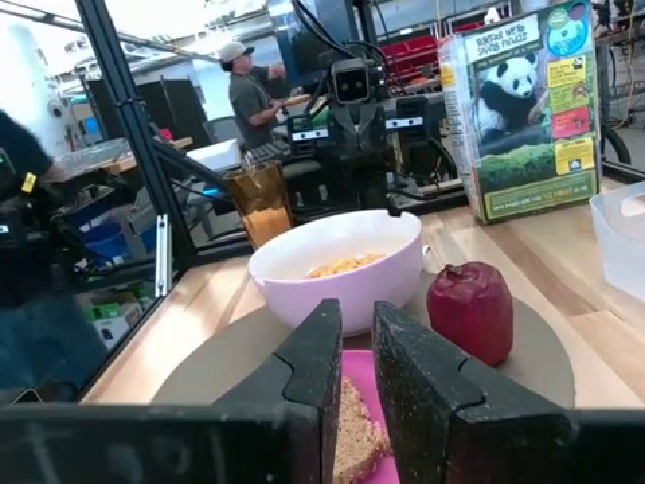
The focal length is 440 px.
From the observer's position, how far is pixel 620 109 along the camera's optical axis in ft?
15.84

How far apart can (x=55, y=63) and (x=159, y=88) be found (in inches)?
49.93

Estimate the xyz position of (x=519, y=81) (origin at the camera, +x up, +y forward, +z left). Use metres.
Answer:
(0.213, 0.580, -0.261)

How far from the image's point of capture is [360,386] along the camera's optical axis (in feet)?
1.18

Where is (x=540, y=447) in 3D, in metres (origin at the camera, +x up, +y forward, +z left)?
(-0.019, 0.040, -0.020)

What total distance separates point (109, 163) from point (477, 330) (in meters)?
2.38

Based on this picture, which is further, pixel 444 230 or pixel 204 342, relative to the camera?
pixel 444 230

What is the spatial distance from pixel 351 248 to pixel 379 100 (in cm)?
20.6

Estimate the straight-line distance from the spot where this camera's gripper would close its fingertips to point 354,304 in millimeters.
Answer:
289

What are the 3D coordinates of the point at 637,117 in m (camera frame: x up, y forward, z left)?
(1.300, 4.563, -3.295)

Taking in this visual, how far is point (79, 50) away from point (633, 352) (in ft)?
16.95

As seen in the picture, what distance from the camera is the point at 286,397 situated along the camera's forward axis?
0.197 ft

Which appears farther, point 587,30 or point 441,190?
point 441,190

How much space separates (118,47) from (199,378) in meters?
0.55

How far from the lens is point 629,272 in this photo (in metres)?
0.40

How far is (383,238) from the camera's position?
0.53 meters

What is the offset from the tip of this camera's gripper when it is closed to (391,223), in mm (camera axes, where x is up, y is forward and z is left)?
(41, 408, -72)

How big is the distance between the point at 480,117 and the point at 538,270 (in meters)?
0.23

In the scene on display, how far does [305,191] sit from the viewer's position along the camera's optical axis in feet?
3.96

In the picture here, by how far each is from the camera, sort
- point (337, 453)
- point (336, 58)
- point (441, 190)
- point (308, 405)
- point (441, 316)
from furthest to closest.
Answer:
point (441, 190) > point (336, 58) > point (441, 316) > point (337, 453) > point (308, 405)

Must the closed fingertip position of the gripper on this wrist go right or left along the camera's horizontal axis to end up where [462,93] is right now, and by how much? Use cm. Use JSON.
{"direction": "right", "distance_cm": 18.0}

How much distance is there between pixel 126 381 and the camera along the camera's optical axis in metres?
0.48

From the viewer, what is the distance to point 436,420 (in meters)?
0.06

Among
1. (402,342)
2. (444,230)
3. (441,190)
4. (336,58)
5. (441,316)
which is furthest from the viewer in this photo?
(441,190)

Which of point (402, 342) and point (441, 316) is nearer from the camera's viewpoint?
point (402, 342)

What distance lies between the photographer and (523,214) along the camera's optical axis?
25.09 inches

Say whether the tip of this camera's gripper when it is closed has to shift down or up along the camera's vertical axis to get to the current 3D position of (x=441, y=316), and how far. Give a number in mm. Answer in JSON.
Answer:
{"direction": "down", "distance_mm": 40}
